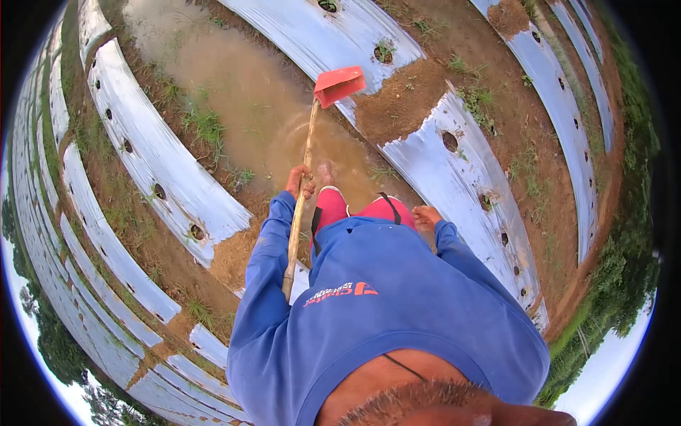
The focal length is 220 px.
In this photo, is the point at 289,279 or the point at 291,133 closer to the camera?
the point at 289,279

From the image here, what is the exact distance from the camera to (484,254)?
1.229 meters

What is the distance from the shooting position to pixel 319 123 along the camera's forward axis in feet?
3.798

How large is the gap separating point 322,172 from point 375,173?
30.5 cm

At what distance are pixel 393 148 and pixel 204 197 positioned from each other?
3.638 feet

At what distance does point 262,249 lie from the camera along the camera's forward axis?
460 millimetres

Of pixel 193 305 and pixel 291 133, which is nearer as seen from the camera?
pixel 291 133

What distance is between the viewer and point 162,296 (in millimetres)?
1377

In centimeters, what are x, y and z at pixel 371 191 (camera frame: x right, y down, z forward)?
(23.4, -9.2, 130.0)

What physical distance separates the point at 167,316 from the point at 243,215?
1.467 meters

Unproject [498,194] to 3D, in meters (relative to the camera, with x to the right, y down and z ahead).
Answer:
(1.050, -0.077, 1.089)

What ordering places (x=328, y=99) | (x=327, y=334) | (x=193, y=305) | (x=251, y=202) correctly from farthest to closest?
1. (x=193, y=305)
2. (x=251, y=202)
3. (x=328, y=99)
4. (x=327, y=334)

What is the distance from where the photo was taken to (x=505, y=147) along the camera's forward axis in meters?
1.165

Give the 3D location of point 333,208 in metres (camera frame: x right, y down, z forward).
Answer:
(0.002, 0.008, 0.712)

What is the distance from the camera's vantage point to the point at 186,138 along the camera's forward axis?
1.105m

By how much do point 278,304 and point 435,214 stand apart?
510 millimetres

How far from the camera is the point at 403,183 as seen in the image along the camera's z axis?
122.9cm

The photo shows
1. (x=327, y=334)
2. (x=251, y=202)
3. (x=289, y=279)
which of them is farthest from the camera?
(x=251, y=202)

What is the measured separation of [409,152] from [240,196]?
100.3cm

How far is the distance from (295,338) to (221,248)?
3.743 feet

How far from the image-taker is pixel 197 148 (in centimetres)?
115.8

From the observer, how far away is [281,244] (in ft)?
1.587

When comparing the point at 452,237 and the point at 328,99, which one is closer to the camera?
the point at 452,237
